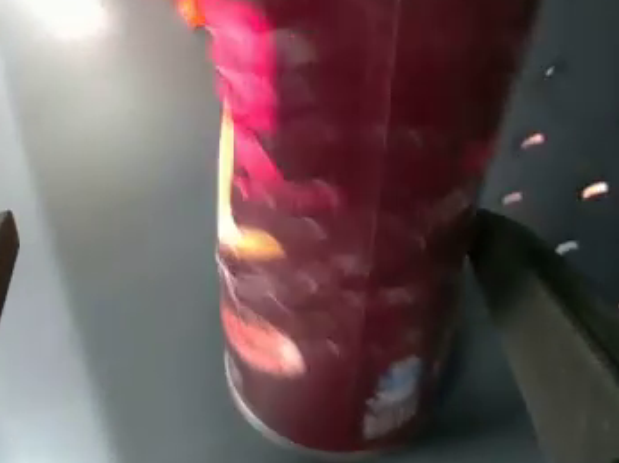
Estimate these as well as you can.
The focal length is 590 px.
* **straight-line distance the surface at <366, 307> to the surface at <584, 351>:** 4.4 centimeters.
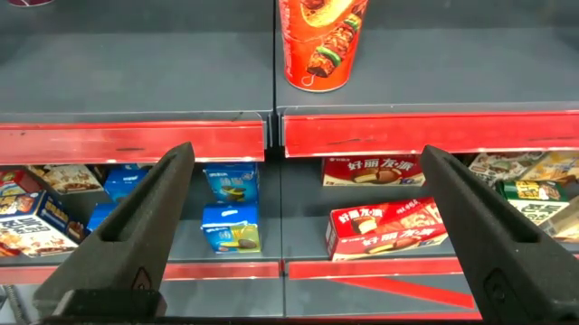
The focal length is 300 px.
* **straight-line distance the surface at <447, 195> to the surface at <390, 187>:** 61.0 centimeters.
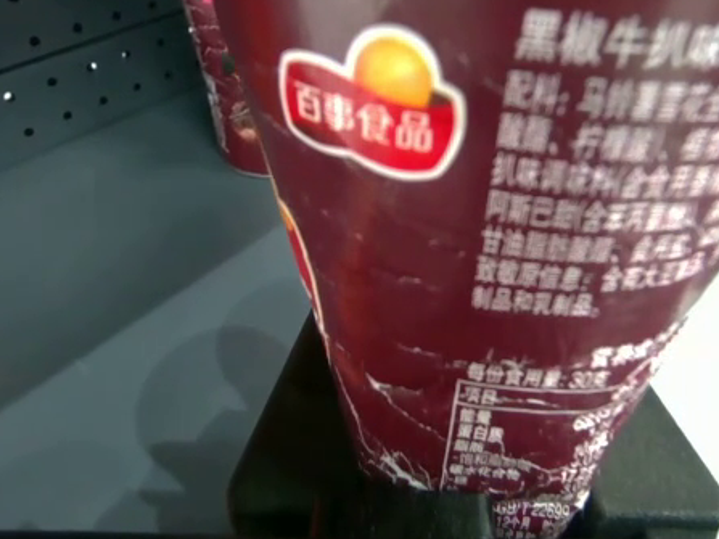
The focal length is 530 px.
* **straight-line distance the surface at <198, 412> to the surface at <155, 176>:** 15.9 centimeters.
